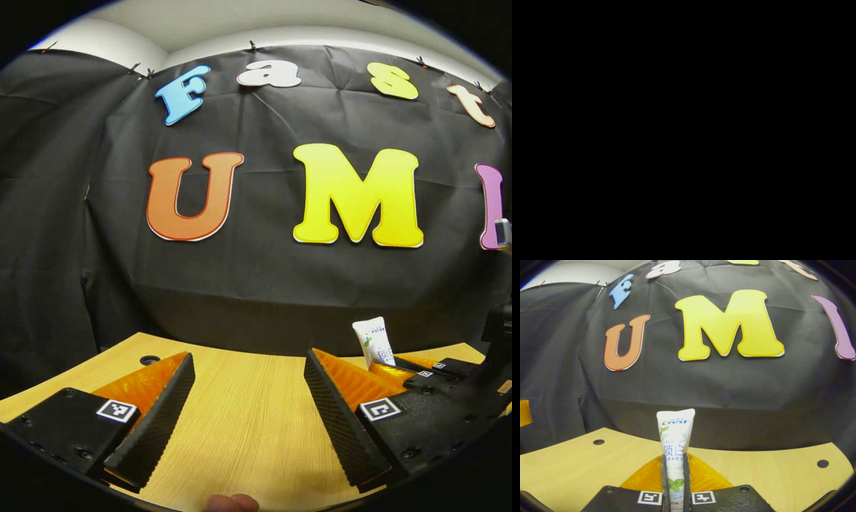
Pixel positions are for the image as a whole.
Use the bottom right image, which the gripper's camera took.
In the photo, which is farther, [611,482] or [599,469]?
[599,469]

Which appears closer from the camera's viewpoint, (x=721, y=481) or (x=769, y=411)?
(x=721, y=481)

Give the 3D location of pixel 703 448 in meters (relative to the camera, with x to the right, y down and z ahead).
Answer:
(0.058, 0.235, 0.415)

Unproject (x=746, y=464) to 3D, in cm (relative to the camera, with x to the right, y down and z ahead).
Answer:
(16.3, 23.2, 28.6)

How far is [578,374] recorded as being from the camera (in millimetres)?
633

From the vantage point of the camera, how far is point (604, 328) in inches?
24.97

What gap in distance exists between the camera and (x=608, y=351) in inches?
23.77

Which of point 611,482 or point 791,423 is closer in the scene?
point 611,482

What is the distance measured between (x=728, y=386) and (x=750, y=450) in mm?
245

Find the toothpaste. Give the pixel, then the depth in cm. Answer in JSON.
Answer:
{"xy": [675, 444], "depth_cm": 13.0}

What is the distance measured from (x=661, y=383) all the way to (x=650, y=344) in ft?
0.596

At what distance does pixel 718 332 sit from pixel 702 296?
0.672 ft

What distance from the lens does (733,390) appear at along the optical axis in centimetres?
39.1

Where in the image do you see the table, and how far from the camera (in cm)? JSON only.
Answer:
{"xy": [573, 469], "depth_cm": 21.6}

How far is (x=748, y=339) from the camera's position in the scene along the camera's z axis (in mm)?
382

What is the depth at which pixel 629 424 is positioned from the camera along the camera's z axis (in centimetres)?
50.9

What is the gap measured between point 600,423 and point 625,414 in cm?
25.6

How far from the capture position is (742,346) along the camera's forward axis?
1.270 ft

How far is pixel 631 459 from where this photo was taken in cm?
33.5
